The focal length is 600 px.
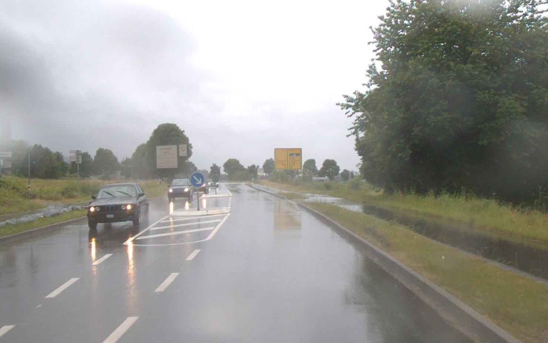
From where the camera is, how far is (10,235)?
16763 mm

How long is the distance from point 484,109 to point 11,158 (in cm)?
2787

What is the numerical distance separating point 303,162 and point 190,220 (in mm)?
54570

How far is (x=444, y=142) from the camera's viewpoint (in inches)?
1504

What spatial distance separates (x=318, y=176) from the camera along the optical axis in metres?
78.7

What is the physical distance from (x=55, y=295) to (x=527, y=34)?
1189 inches

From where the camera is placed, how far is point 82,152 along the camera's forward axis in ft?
141

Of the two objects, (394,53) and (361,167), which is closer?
(394,53)

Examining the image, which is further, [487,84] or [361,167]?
[361,167]

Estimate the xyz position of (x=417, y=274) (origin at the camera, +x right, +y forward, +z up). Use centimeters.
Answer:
(214, 879, -145)

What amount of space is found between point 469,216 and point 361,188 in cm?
2537

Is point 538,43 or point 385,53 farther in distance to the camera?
point 385,53

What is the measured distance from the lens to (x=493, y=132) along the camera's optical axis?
3075 centimetres

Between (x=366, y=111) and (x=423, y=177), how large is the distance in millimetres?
7157

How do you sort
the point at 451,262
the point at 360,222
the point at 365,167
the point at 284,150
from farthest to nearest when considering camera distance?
the point at 284,150 > the point at 365,167 > the point at 360,222 > the point at 451,262

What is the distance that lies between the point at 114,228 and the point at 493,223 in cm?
1195

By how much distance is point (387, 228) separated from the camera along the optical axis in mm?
14620

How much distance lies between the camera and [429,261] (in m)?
9.77

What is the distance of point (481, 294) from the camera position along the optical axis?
23.6ft

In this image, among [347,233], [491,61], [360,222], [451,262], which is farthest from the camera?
[491,61]

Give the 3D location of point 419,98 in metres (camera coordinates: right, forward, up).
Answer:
(7.84, 31.78, 3.75)

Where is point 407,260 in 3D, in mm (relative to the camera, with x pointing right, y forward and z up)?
(2262, 9991, -1425)

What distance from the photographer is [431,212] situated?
22752mm
